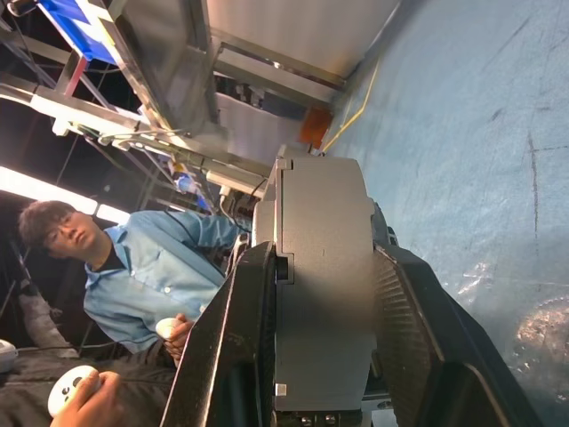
How far does the spot at (324, 304) lie from the point of view of this shot? Reply in plain English.

Judging by eye, the spot at (324, 304) is 8.8 centimetres from the camera.

Estimate depth: the motor housing @ (320, 284). Reply in plain English.

The camera is separated from the motor housing @ (320, 284) by 8.8 centimetres.

whether the blue shirt @ (152, 267) is farther from the viewer than the spot at (464, 118)
Yes or no?

yes

